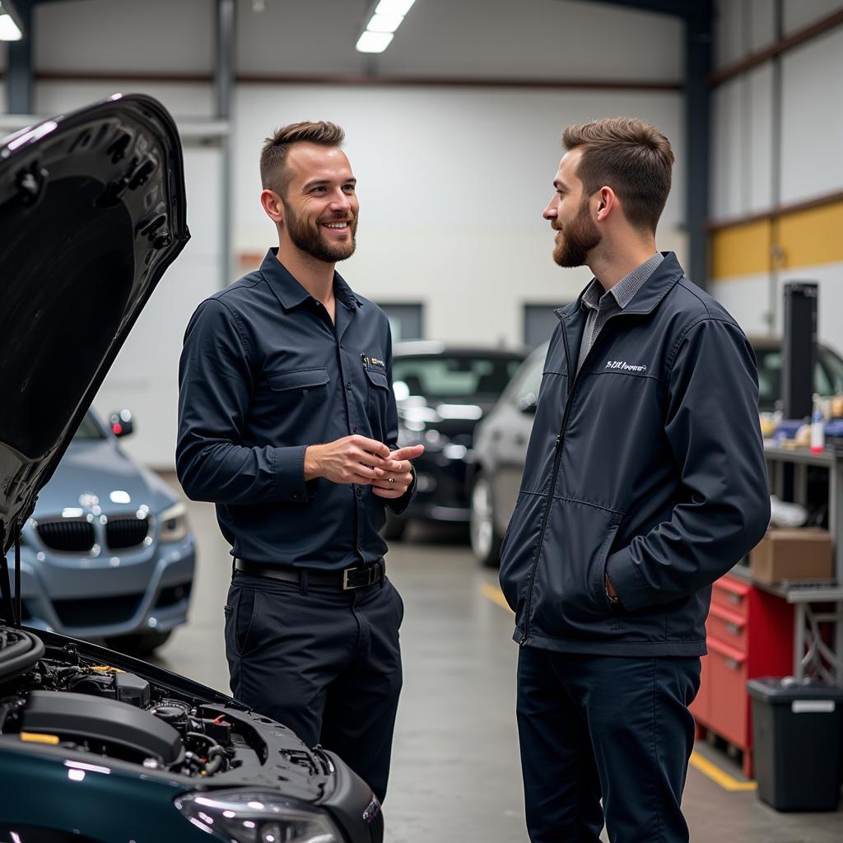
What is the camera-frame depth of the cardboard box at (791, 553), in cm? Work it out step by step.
Edge pixels: (749, 558), (833, 557)
True span across the line of sight ≈ 28.7 cm
Span in pixels = sqrt((833 - 749)^2 + (558 - 557)^2) = 84 px
Focal length ≈ 1240 px
Depth = focal length * true span / span in pixels = 1240 * 28.7 / 84 = 423.7 cm
